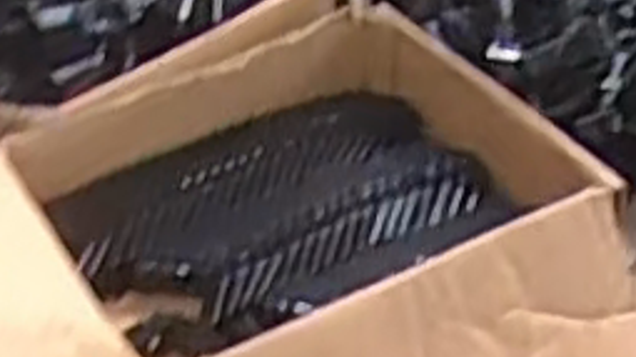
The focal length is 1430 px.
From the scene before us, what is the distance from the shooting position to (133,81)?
1038 mm

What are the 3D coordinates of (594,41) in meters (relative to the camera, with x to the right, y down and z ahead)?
(0.231, -0.114, 1.198)

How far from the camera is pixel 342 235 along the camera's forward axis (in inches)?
39.34

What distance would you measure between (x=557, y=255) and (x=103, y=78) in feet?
1.175

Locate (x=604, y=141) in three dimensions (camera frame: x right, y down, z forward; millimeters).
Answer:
(227, -30, 1129)

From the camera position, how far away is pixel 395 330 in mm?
839

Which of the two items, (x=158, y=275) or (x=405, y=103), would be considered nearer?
(x=158, y=275)

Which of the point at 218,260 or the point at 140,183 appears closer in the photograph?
the point at 218,260

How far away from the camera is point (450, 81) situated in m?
1.081

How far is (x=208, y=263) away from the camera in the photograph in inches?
38.61

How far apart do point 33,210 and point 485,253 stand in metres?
0.287

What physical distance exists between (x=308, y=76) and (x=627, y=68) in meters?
0.266

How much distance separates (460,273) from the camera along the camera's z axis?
0.877 meters

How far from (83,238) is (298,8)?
0.771ft

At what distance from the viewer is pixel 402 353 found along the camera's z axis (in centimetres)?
83.9

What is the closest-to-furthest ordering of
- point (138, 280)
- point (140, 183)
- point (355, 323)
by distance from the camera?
point (355, 323)
point (138, 280)
point (140, 183)

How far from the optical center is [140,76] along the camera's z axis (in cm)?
104.2

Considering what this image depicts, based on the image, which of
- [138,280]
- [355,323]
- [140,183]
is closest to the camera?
[355,323]

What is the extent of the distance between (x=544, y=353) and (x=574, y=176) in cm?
13.3

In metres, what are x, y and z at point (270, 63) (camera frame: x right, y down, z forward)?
(-0.036, -0.086, 1.089)

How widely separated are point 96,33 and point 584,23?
413 mm

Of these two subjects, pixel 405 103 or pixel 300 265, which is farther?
pixel 405 103

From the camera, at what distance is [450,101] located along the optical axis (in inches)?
43.10
